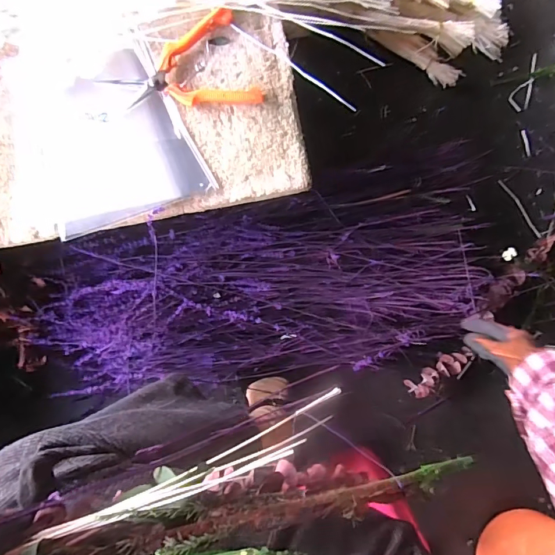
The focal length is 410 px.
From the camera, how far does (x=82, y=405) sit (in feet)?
2.31

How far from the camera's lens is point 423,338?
0.67m

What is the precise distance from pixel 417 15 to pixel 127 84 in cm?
55.7

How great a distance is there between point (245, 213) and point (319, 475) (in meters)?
0.37

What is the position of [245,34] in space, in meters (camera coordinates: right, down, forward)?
(-0.039, -0.300, 0.513)

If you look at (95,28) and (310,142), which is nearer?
(95,28)

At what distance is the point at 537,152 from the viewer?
784 millimetres

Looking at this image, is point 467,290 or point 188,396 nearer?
point 188,396

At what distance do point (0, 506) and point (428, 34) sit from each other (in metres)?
0.89

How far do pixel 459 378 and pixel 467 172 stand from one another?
1.171 ft

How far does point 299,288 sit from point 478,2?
607 mm

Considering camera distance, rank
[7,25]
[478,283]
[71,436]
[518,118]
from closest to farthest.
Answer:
[71,436]
[7,25]
[478,283]
[518,118]

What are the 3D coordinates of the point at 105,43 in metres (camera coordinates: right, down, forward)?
(-0.210, -0.286, 0.507)

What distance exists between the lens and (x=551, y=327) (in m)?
0.74

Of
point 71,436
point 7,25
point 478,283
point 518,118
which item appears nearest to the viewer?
point 71,436

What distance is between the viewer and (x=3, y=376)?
0.69 metres

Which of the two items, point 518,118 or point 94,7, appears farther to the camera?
point 518,118

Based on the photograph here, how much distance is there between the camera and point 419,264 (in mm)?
624

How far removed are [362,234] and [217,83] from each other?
0.919 feet

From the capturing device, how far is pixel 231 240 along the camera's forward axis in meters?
0.60

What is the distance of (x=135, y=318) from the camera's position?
1.860 feet

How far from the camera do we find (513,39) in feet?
2.64

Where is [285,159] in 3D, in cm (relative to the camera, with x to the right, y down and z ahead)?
(1.0, -14.5, 50.7)
